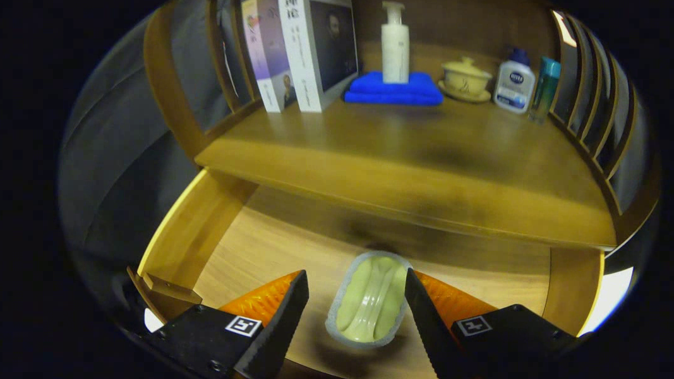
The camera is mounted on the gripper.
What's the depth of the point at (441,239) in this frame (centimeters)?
22.0 cm

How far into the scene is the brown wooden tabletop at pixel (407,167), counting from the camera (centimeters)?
16.4 cm

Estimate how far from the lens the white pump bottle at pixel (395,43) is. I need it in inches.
8.5 in

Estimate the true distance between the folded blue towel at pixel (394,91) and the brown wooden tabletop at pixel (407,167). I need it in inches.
6.1 in

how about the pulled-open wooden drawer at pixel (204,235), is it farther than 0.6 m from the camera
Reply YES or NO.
NO

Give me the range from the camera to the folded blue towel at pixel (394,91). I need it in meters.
0.242 m

